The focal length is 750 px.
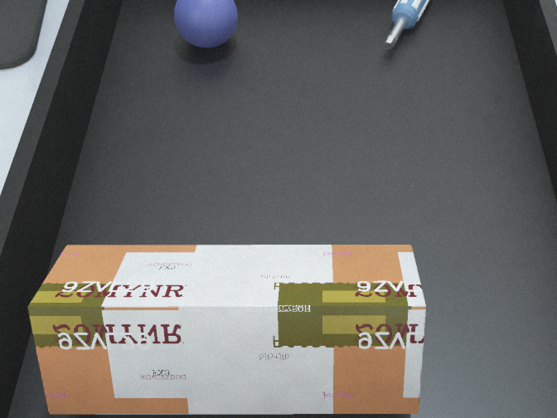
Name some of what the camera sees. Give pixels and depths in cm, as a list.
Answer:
- ball [205, 21]: 65.7 cm
- box [231, 329]: 41.1 cm

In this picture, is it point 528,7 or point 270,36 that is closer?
point 528,7

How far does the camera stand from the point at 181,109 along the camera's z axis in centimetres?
64.7

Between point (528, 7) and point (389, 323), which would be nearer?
point (389, 323)

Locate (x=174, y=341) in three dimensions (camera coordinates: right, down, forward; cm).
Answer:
(-5.7, 7.3, 41.6)

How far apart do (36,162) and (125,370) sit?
6.89 inches

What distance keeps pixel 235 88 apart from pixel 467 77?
205mm

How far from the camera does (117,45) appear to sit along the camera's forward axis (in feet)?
2.316

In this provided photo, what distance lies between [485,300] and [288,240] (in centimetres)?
14.6

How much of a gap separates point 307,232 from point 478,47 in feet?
0.873

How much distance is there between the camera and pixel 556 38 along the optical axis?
576 mm

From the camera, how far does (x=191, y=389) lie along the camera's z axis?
1.411 ft

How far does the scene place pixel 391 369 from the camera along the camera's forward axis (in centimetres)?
41.8

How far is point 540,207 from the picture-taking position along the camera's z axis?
56.1 cm

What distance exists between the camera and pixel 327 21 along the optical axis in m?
0.717

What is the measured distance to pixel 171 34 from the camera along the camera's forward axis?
713 millimetres

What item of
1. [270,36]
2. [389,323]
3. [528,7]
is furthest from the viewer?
[270,36]

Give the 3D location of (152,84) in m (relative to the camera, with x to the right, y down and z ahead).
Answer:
(-0.111, -0.110, 0.669)
